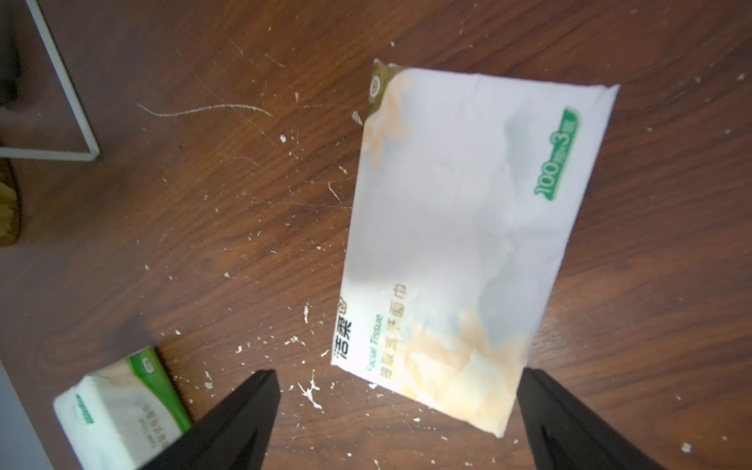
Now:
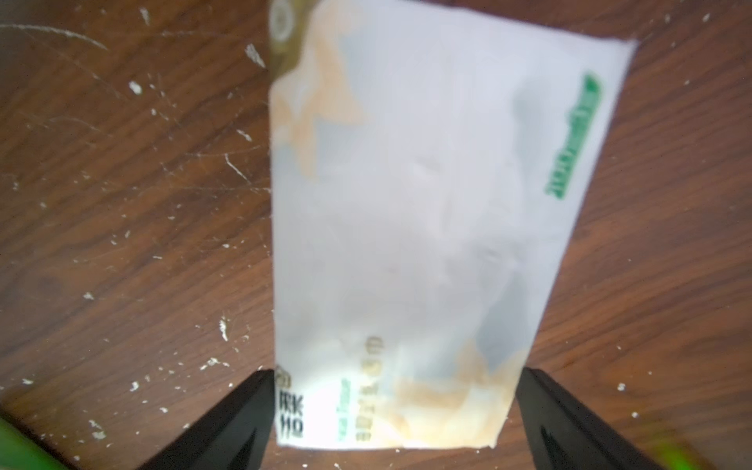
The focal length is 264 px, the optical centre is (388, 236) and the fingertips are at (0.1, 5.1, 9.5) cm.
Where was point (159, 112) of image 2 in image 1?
[293, 154]
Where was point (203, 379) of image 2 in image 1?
[285, 352]
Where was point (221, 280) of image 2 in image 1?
[311, 274]
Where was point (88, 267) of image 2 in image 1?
[231, 254]
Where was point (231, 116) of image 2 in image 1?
[336, 157]
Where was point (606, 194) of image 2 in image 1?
[648, 230]
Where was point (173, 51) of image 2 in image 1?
[308, 116]
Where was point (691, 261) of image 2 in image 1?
out of view
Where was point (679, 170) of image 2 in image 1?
[733, 212]
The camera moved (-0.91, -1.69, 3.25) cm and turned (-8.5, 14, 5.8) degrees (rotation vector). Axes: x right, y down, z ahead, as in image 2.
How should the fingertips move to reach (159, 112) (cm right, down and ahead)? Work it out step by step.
In image 1: (293, 154)
Lens distortion: small
Without the rotation = (293, 154) rotated by (8.5, -14, -5.8) degrees = (190, 109)
Shift in x = 190 - 159 = 31 px
Pixels from centre = 190 - 388 = -198 px
Depth = (focal length * move right - pixels from centre * move ahead) / shift = (264 * (-0.91) - (-198) * 3.25) / 31 = (-240.24 - (-643.5)) / 31 = 403.26 / 31 = 13.0 cm
Right of the camera ≈ -11.4 cm
Down from the camera ≈ -5.7 cm
Offset = (right, down, depth) - fingertips = (-11.4, -5.7, 13.0) - (0.1, 5.1, 9.5) = (-11.5, -10.8, 3.5) cm
Is that point where the fingertips would close? no
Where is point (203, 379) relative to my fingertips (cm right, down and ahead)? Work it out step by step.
In image 1: (285, 352)
Lens distortion: small
Without the rotation = (285, 352) rotated by (8.5, -14, -5.8) degrees = (222, 333)
Shift in y = 333 - 379 = -46 px
Pixels from centre = 333 - 236 = 97 px
Depth = (focal length * move down - pixels from centre * move ahead) / shift = (264 * (-1.69) - 97 * 3.25) / (-46) = (-446.16 - 315.25) / (-46) = -761.41 / (-46) = 16.6 cm
Right of the camera ≈ -11.8 cm
Down from the camera ≈ 8.5 cm
Offset = (right, down, depth) - fingertips = (-11.8, 8.5, 16.6) - (0.1, 5.1, 9.5) = (-11.9, 3.4, 7.1) cm
Is that point where the fingertips would close? no
